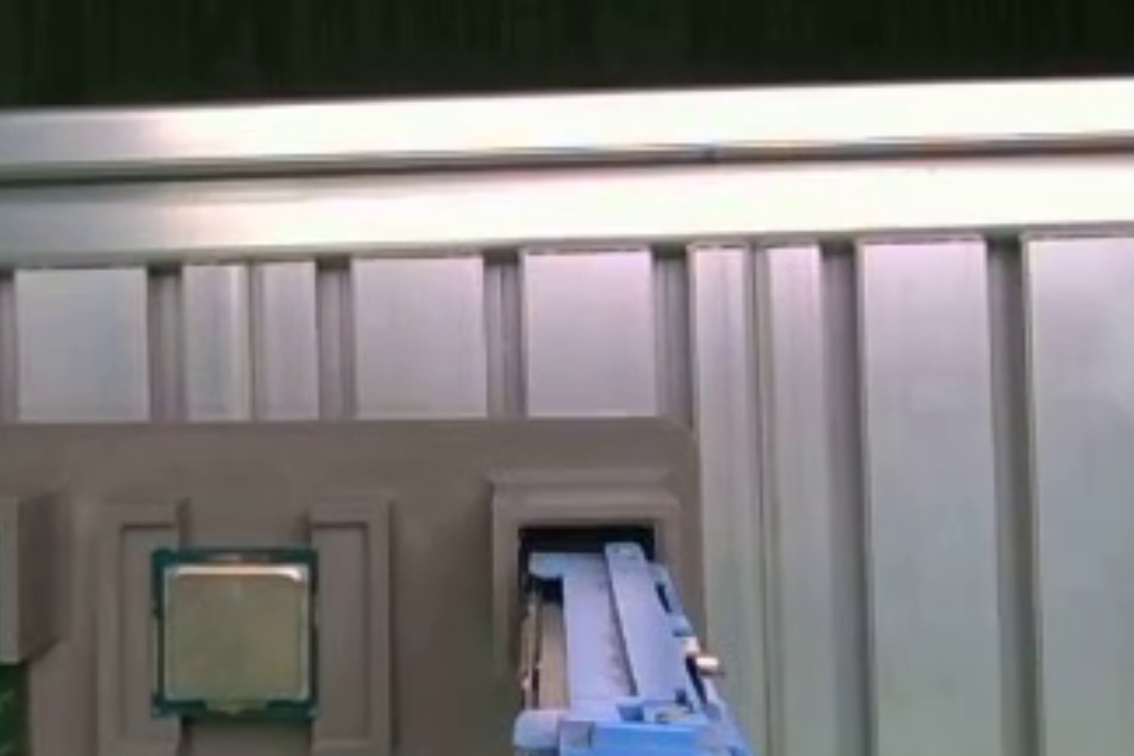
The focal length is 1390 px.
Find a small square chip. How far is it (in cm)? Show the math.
Location: (236, 607)
Opposite edges: (234, 551), (234, 715)
Apparent size = 715 − 551 = 164 px
Physical size ≈ 3.6 cm
Depth = focal length × physical size / apparent size = 1390 × 3.6 / 164 = 30.5 cm
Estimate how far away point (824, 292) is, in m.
0.33
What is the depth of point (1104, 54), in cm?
116.1
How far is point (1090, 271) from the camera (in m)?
0.33
